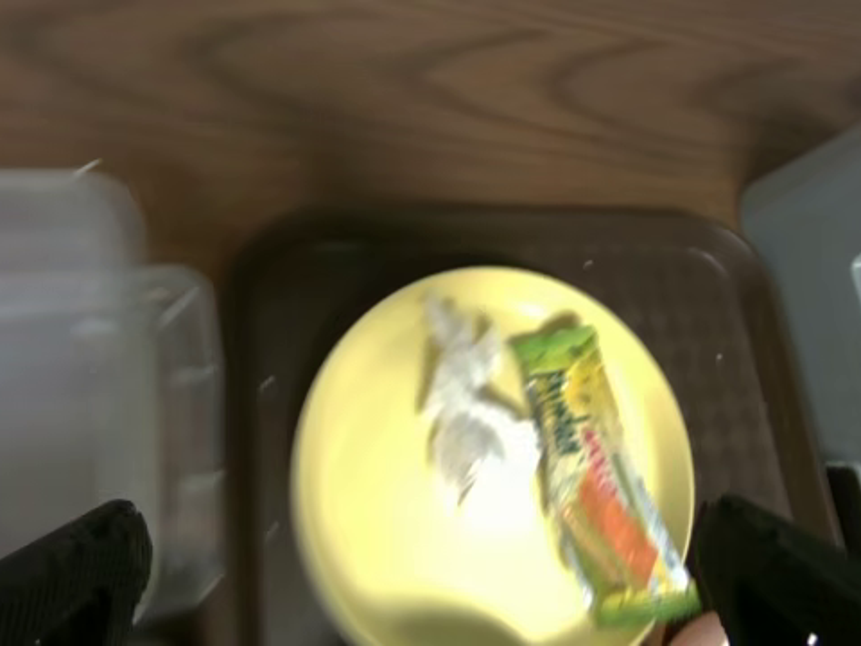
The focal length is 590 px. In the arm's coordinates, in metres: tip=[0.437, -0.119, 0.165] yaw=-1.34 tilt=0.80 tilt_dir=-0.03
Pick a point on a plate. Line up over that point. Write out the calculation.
Plate: at (433, 575)
Going straight down, the gripper lands at: (321, 517)
Offset right in the picture: about 0.051 m
Offset up in the picture: about -0.024 m
Picture right, in the arm's axes = (cos(yaw), sin(yaw)) = (cos(-1.34), sin(-1.34)) = (0.229, -0.973)
Picture up, in the arm's axes = (-sin(yaw), cos(yaw)) = (0.973, 0.229)
Move = offset right * picture right + offset up * picture up = 0.051 * (0.229, -0.973) + (-0.024) * (0.973, 0.229) = (-0.012, -0.055) m
Target = tip + move = (0.437, -0.119) + (-0.012, -0.055) = (0.425, -0.174) m
Distance to move = sqrt((-0.012)^2 + (-0.055)^2) = 0.056 m
Lined up before the move (within 0.02 m)? 0.056 >= 0.02, so no
